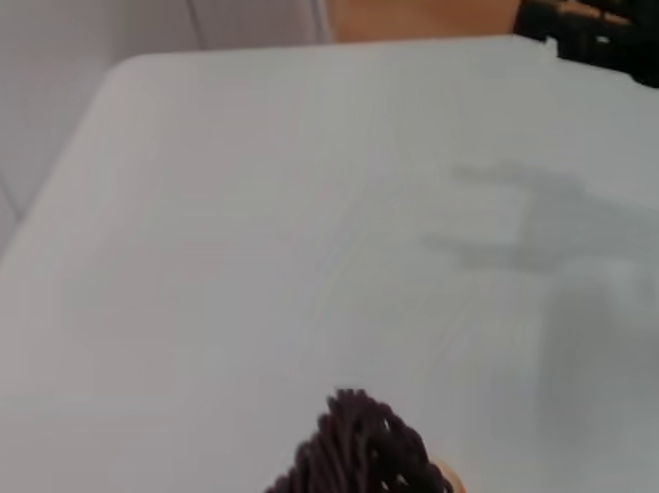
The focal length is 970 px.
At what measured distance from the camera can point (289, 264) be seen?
25.71 inches

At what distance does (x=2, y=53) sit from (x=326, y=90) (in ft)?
0.805

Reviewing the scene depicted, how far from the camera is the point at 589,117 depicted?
0.713 metres

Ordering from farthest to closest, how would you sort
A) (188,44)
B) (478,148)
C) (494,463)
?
(188,44) > (478,148) > (494,463)

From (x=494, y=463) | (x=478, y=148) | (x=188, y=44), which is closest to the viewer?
(x=494, y=463)

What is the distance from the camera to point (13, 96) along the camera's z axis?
717 millimetres

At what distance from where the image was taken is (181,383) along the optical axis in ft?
1.938

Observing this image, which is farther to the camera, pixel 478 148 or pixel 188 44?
pixel 188 44

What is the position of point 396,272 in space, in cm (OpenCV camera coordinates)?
(4.4, 1.7, 62.9)

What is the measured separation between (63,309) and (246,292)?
0.123 meters

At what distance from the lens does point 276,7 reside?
4.792ft

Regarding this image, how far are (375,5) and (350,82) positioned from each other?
6.232ft

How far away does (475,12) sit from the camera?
2526mm

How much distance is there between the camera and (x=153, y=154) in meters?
0.775

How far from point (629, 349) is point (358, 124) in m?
0.297

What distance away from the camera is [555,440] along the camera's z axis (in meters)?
0.514

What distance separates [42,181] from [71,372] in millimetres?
201

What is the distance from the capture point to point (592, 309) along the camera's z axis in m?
0.577

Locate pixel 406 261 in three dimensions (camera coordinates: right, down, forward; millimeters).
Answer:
(50, 10, 635)

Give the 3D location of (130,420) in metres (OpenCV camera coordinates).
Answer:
(-0.116, 0.102, 0.577)

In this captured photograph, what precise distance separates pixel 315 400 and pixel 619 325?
18.3cm

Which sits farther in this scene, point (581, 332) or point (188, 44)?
point (188, 44)

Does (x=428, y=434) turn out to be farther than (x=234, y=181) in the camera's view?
No
